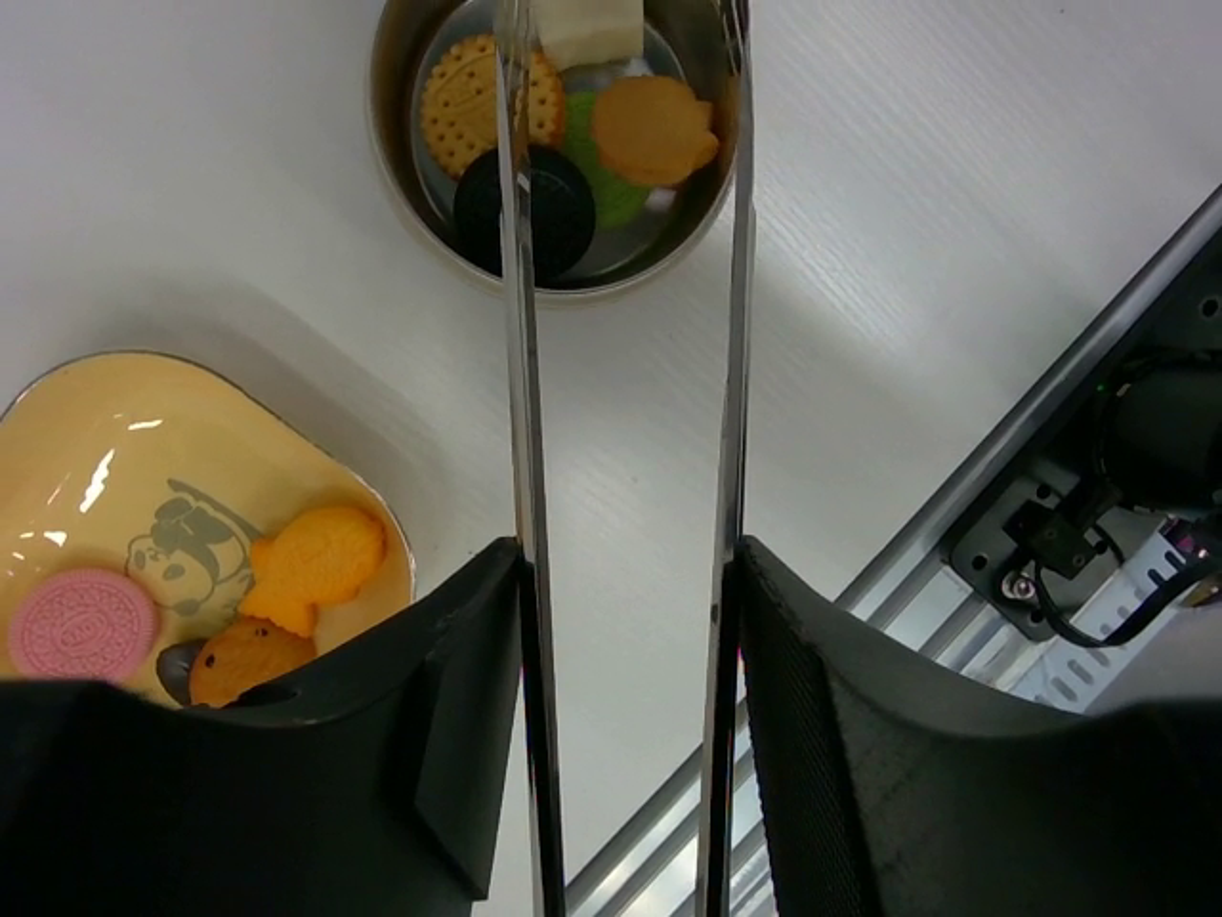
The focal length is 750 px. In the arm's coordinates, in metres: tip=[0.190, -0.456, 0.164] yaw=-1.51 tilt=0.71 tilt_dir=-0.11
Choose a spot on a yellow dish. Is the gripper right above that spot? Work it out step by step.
Yellow dish: pixel (115, 438)
Spot straight below the gripper: (575, 446)
Error right in the image ≈ -0.165 m
Error up in the image ≈ 0.007 m
Image right, in the arm's axes = (cos(yaw), sin(yaw)) = (cos(-1.51), sin(-1.51)) = (0.061, -0.998)
Image up, in the arm's axes = (-sin(yaw), cos(yaw)) = (0.998, 0.061)
Move = error right × image right + error up × image up = -0.165 × (0.061, -0.998) + 0.007 × (0.998, 0.061) = (-0.003, 0.165) m
New position = tip + move = (0.190, -0.456) + (-0.003, 0.165) = (0.187, -0.291) m
Length of the move = √((-0.003)² + 0.165²) = 0.165 m
Lined up (within 0.02 m)? 0.165 ≥ 0.02, so no
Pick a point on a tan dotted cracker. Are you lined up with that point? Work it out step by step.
Tan dotted cracker: pixel (468, 96)
Spot straight below the gripper: (575, 446)
Error right in the image ≈ -0.035 m
Error up in the image ≈ 0.119 m
Image right, in the arm's axes = (cos(yaw), sin(yaw)) = (cos(-1.51), sin(-1.51)) = (0.061, -0.998)
Image up, in the arm's axes = (-sin(yaw), cos(yaw)) = (0.998, 0.061)
Move = error right × image right + error up × image up = -0.035 × (0.061, -0.998) + 0.119 × (0.998, 0.061) = (0.117, 0.042) m
New position = tip + move = (0.190, -0.456) + (0.117, 0.042) = (0.307, -0.414) m
Length of the move = √(0.117² + 0.042²) = 0.124 m
Lined up (within 0.02 m)? 0.124 ≥ 0.02, so no
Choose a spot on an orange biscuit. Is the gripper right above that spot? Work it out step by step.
Orange biscuit: pixel (653, 128)
Spot straight below the gripper: (575, 446)
Error right in the image ≈ 0.024 m
Error up in the image ≈ 0.108 m
Image right, in the arm's axes = (cos(yaw), sin(yaw)) = (cos(-1.51), sin(-1.51)) = (0.061, -0.998)
Image up, in the arm's axes = (-sin(yaw), cos(yaw)) = (0.998, 0.061)
Move = error right × image right + error up × image up = 0.024 × (0.061, -0.998) + 0.108 × (0.998, 0.061) = (0.109, -0.017) m
New position = tip + move = (0.190, -0.456) + (0.109, -0.017) = (0.299, -0.473) m
Length of the move = √(0.109² + (-0.017)²) = 0.110 m
Lined up (within 0.02 m)? 0.110 ≥ 0.02, so no
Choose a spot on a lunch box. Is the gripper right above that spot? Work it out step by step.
Lunch box: pixel (405, 182)
Spot straight below the gripper: (575, 446)
Error right in the image ≈ -0.054 m
Error up in the image ≈ 0.089 m
Image right, in the arm's axes = (cos(yaw), sin(yaw)) = (cos(-1.51), sin(-1.51)) = (0.061, -0.998)
Image up, in the arm's axes = (-sin(yaw), cos(yaw)) = (0.998, 0.061)
Move = error right × image right + error up × image up = -0.054 × (0.061, -0.998) + 0.089 × (0.998, 0.061) = (0.086, 0.059) m
New position = tip + move = (0.190, -0.456) + (0.086, 0.059) = (0.276, -0.397) m
Length of the move = √(0.086² + 0.059²) = 0.104 m
Lined up (within 0.02 m)? 0.104 ≥ 0.02, so no
